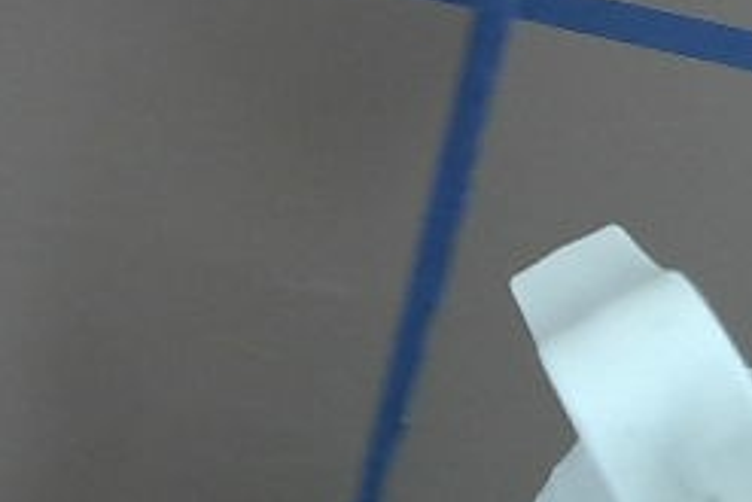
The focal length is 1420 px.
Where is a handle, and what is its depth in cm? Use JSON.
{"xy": [686, 445], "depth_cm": 15.2}
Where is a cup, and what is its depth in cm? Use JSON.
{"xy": [726, 494], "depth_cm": 14.7}
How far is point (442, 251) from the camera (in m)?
0.359
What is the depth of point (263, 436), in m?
0.360
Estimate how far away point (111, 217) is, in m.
0.353
